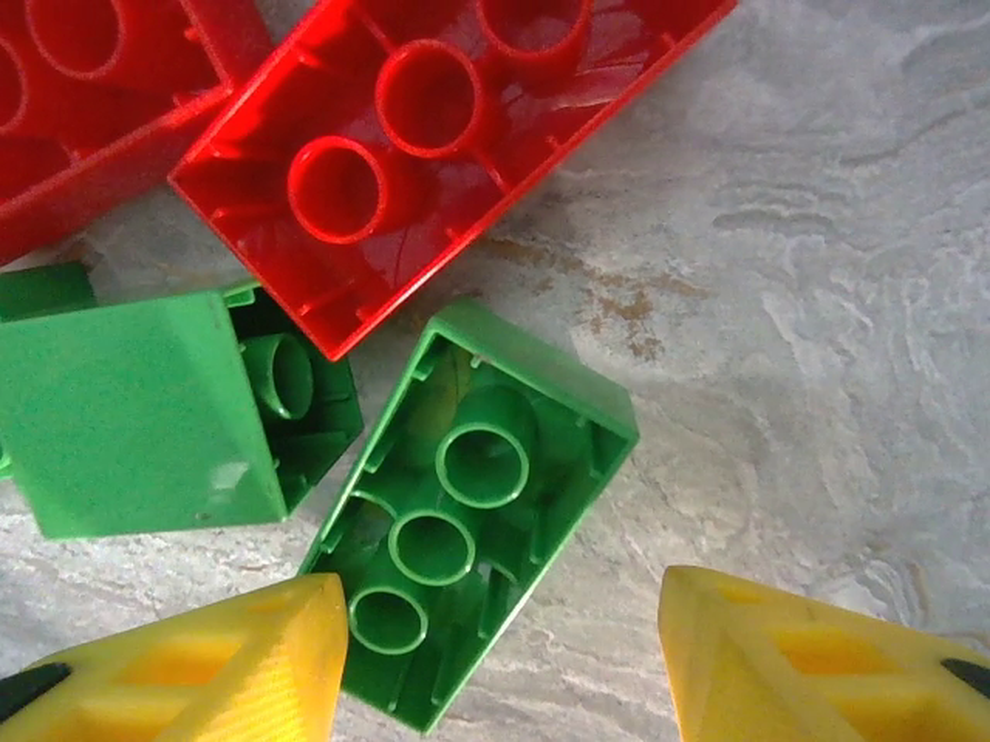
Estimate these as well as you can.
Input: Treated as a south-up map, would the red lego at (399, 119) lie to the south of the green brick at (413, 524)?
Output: yes
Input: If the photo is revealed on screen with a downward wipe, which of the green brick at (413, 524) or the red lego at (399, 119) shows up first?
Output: the red lego
